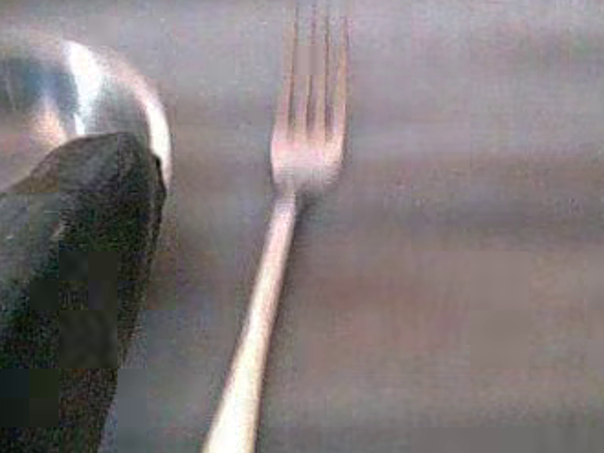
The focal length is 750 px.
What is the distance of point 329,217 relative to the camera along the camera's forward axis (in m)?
0.224

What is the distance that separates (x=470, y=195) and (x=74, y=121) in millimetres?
126

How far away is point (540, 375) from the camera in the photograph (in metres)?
0.177

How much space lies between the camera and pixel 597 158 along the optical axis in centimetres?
23.7

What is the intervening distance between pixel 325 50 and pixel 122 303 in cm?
23.6

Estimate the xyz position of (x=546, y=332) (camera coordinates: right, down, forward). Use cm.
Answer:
(6.1, 2.7, 18.6)

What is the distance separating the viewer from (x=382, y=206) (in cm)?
22.7

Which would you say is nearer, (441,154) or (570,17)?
(441,154)

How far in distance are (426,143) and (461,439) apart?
0.365 ft

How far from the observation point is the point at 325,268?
0.208 metres

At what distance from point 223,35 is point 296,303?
0.533ft

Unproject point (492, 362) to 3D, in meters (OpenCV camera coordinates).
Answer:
(0.046, 0.033, 0.181)

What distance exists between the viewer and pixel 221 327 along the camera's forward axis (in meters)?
0.196

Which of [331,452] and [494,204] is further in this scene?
[494,204]

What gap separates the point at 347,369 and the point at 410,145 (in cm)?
9.4

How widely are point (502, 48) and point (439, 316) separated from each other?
14.9 cm

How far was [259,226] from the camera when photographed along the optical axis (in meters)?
0.223

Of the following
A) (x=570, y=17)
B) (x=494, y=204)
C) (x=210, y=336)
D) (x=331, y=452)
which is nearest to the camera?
(x=331, y=452)

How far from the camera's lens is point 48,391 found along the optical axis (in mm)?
70

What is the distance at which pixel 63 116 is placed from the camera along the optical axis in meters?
0.238

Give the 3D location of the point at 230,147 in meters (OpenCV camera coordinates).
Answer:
(-0.024, -0.027, 0.253)

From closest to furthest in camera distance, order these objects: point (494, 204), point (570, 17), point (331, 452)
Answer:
1. point (331, 452)
2. point (494, 204)
3. point (570, 17)

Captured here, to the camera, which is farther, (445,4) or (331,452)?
(445,4)
